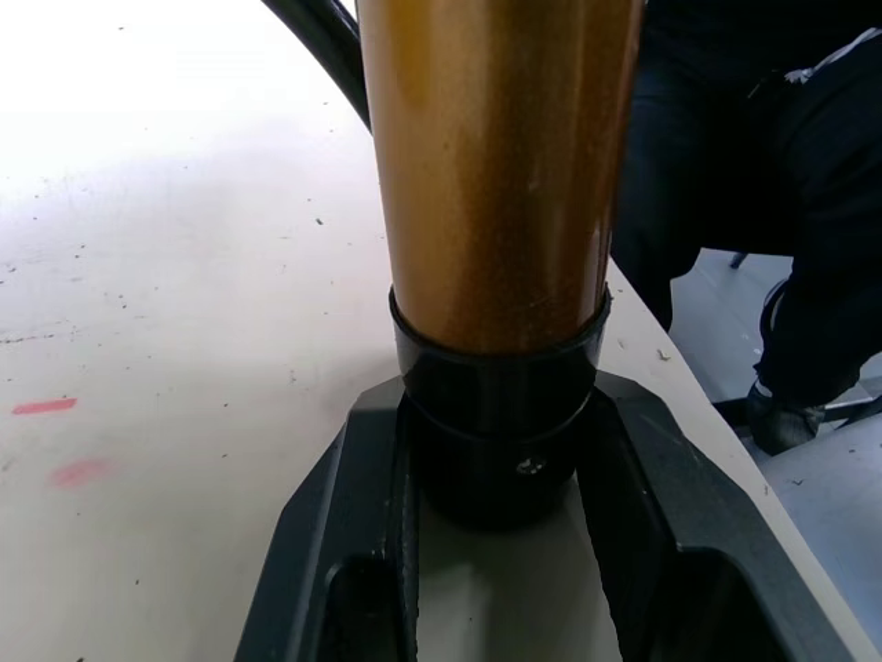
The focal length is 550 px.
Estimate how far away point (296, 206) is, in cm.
16.1
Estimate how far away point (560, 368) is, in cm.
6.7
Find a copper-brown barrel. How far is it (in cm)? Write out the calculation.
Position in the image: (506, 254)
Edges: (381, 177), (615, 177)
Size in pixels = 615 - 381 = 234 px
True size ≈ 2.6 cm
Depth = focal length * true size / size in pixels = 550 * 2.6 / 234 = 6.1 cm
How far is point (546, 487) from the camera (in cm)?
8.3
